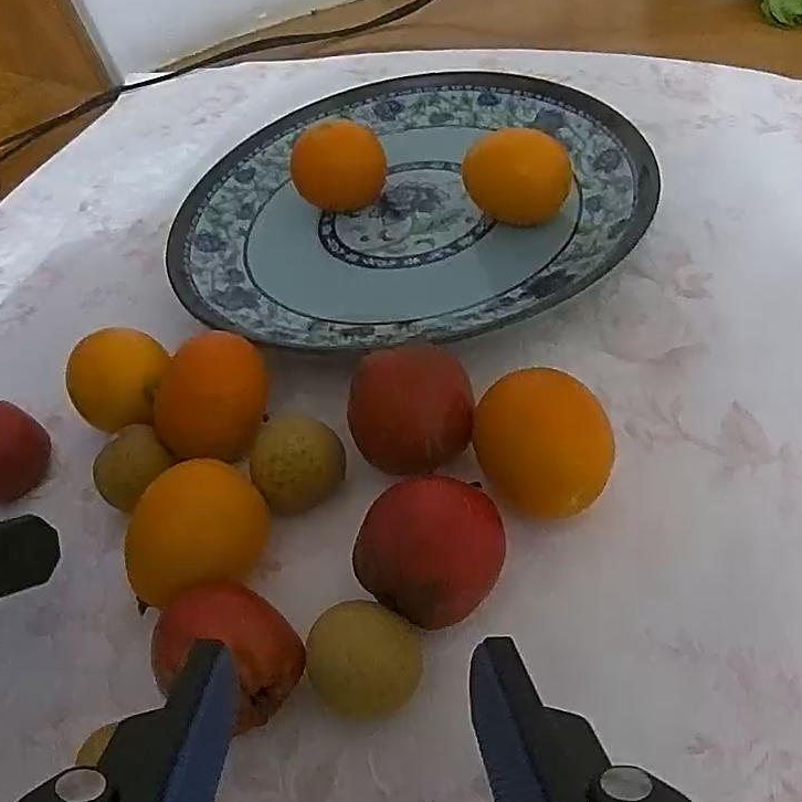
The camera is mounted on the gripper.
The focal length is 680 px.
Prompt: What horizontal direction, left or right, takes the small yellow fruit @ x=113, y=365 to the small yellow-green fruit @ x=365, y=654 in this picture?
Response: Right

Prompt: If the robot picked up the blue-patterned ceramic plate @ x=420, y=265 and set it down at the red apple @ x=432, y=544, would the object move farther from the camera or closer to the camera?
Response: Closer

Prompt: In the image, is the red apple down or up with respect to the blue-patterned ceramic plate @ x=420, y=265?
Response: Down

Prompt: Quick one: the red apple wider than 0.01 m?
Response: Yes

Prompt: which way does the red apple need to move to get to the small yellow fruit @ x=113, y=365? left or right?
Response: Left

